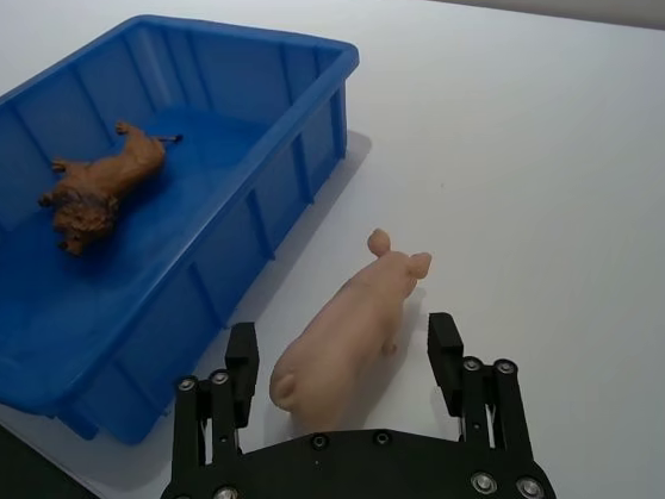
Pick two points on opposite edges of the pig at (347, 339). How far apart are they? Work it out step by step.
Real size ≈ 8.3 cm
Edge pixels: (291, 416), (410, 255)
Apparent size = √((410 - 291)² + (416 - 255)²) = 200 px
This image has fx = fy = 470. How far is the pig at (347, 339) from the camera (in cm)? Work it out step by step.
Depth = focal length · real size / apparent size = 470 · 8.3 / 200 = 19.5 cm
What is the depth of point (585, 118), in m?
0.326
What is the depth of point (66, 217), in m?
0.258
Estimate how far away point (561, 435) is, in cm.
18.8
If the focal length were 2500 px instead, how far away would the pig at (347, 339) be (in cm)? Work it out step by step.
Depth = focal length · real size / apparent size = 2500 · 8.3 / 200 = 103.8 cm
